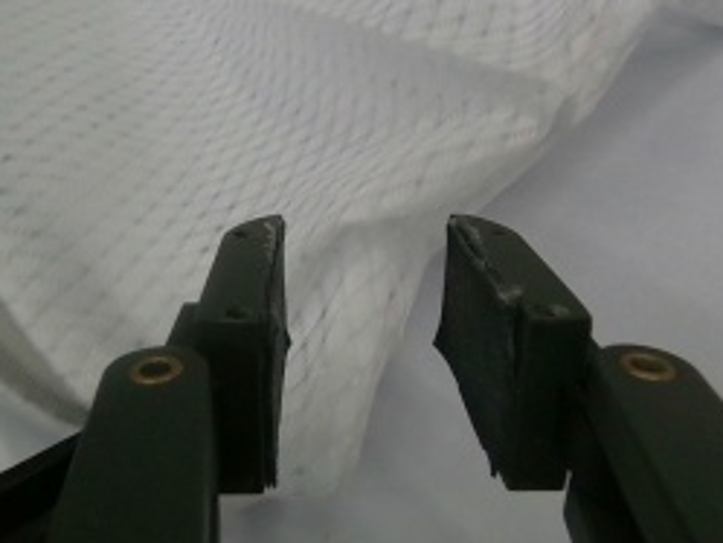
<question>How far from point <593, 370> is point <341, 161> (cm)? A rough figure will do.</question>
<answer>11cm</answer>
<question>Please report the distance between the lens and point <373, 468>. I need it in cm. A rough figure will do.</question>
<answer>14cm</answer>
<question>Depth order question: does point <593, 370> come after point <593, 271> going away from the camera?</question>
<answer>No</answer>
<question>What's the z-distance of point <341, 161> from the camera (cm)? A rough figure will do.</question>
<answer>17cm</answer>
<question>From the camera, how far is point <210, 303> (cm)? A rough figure will do.</question>
<answer>8cm</answer>
<question>What's the distance to point <195, 82> from the camera position (cm)? A rough figure will do.</question>
<answer>21cm</answer>
<question>How far away from the viewer does point <495, 489> sit (cm)? A rough figure will do.</question>
<answer>14cm</answer>
<question>Roughly how far is point <210, 303> from point <495, 489> in the actual scene (cm)? A rough figure will do.</question>
<answer>9cm</answer>
